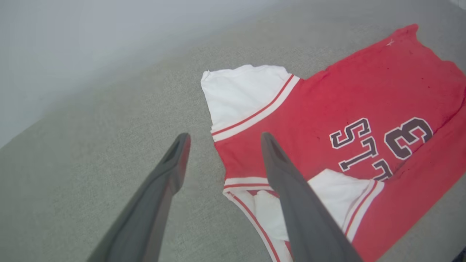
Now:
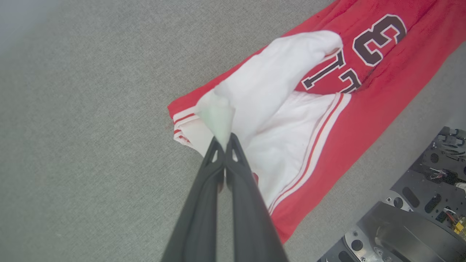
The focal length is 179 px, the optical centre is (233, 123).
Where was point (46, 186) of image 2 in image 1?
[98, 211]
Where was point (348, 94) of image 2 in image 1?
[381, 181]
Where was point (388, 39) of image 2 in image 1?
[416, 138]
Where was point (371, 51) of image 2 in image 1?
[401, 147]
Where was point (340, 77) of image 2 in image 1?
[374, 165]
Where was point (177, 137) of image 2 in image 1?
[226, 192]
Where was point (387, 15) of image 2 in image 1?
[414, 118]
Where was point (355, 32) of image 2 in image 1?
[386, 129]
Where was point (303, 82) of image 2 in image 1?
[340, 164]
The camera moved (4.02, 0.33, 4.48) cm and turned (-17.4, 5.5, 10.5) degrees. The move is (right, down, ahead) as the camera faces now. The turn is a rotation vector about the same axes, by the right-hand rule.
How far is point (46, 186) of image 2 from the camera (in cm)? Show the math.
Match in image 1: (98, 211)
Lens distortion: too large to triangulate
Depth by eye ≈ 20.6 cm
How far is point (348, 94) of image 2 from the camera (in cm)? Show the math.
Match in image 1: (381, 181)
Lens distortion: too large to triangulate
Depth by eye ≈ 20.6 cm
